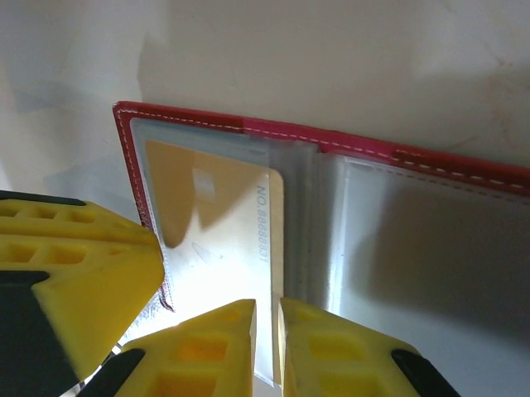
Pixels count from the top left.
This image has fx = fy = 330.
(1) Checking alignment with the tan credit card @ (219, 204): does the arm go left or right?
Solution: left
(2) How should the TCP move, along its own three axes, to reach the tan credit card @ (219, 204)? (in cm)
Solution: left 1.4, up 2.7, forward 1.6
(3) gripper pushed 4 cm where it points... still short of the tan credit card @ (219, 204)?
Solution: no
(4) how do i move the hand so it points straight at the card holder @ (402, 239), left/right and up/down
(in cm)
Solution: right 3.1, up 3.0
